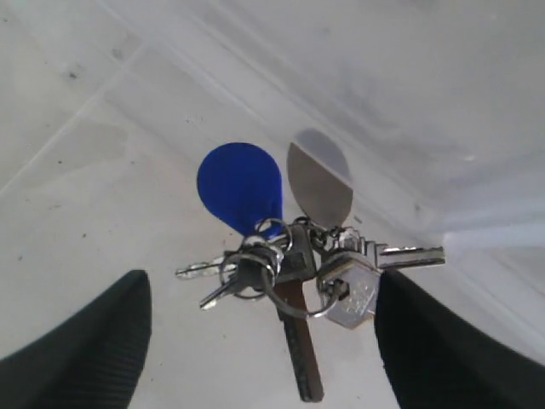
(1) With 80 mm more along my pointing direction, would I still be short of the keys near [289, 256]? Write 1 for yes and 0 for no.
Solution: 0
